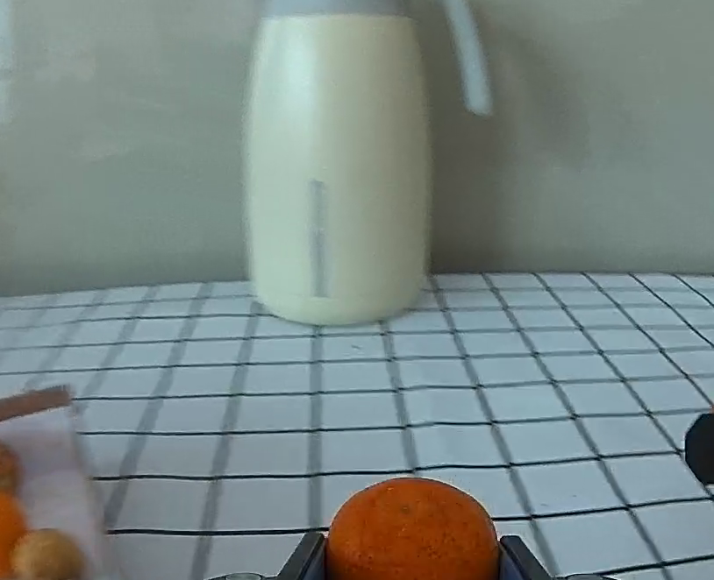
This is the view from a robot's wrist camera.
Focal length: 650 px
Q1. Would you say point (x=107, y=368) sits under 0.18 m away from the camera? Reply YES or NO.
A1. NO.

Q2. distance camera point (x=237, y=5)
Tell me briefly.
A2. Point (x=237, y=5) sits about 0.514 m away.

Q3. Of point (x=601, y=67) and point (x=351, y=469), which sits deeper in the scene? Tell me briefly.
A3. Point (x=601, y=67) is deeper.

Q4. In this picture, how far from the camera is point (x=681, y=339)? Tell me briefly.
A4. The camera is 0.437 m from point (x=681, y=339).

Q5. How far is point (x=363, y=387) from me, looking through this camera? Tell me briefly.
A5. Point (x=363, y=387) sits about 0.377 m away.

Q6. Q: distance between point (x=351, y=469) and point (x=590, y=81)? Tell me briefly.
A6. 0.419 m or so.

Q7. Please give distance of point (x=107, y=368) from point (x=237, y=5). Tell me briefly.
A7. About 0.315 m apart.

